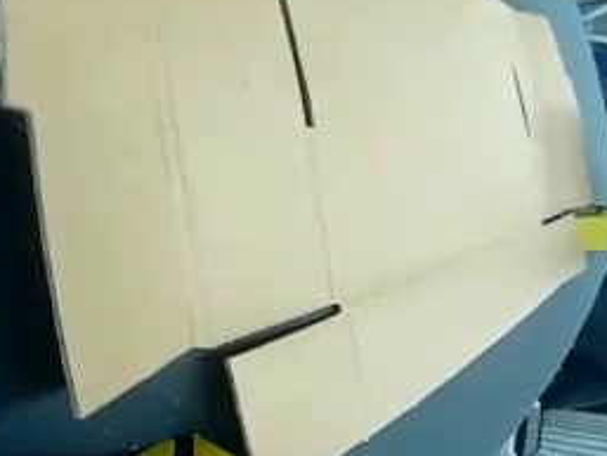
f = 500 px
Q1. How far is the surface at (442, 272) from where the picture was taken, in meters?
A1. 0.179 meters

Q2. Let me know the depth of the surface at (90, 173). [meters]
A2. 0.080 meters

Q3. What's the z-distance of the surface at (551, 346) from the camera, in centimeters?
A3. 29.1 centimeters

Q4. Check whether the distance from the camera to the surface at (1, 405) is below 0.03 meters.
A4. no

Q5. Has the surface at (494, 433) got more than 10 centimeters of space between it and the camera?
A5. yes

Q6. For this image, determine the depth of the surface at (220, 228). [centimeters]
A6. 10.8 centimeters

